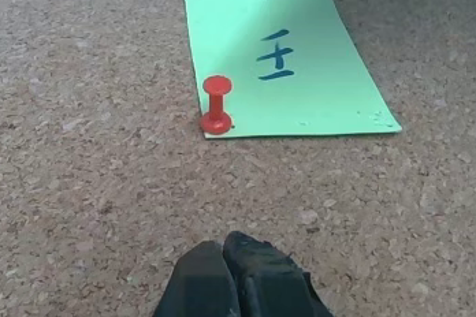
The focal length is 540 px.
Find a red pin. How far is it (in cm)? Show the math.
Position in the image: (216, 104)
Opposite edges: (216, 75), (216, 134)
Apparent size = 134 − 75 = 59 px
Actual size ≈ 1.5 cm
Depth = focal length × actual size ÷ apparent size = 540 × 1.5 ÷ 59 = 13.7 cm
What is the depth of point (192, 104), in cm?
14.5
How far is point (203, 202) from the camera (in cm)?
12.2
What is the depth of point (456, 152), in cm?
13.8
